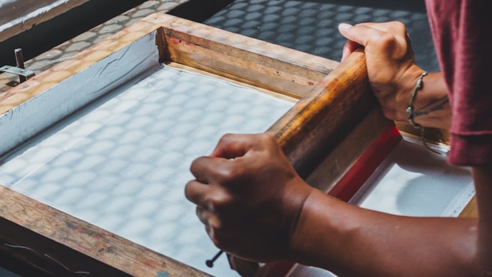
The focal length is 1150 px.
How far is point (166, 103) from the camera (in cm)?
145.0
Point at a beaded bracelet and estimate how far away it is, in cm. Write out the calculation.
Location: (412, 111)
Opposite edges: (420, 74), (426, 148)
Size in pixels = sqrt((426 - 420)^2 + (148 - 74)^2) = 74 px
Real size ≈ 8.4 cm
Depth = focal length * real size / size in pixels = 1150 * 8.4 / 74 = 130.5 cm
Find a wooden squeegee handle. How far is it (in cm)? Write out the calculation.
Location: (325, 114)
Opposite edges: (288, 159), (365, 56)
Size in pixels = sqrt((365 - 288)^2 + (159 - 56)^2) = 129 px
Real size ≈ 14.3 cm
Depth = focal length * real size / size in pixels = 1150 * 14.3 / 129 = 127.5 cm
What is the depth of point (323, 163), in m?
1.250
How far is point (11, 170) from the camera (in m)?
1.311
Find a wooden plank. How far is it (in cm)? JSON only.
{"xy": [30, 88], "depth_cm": 140.2}
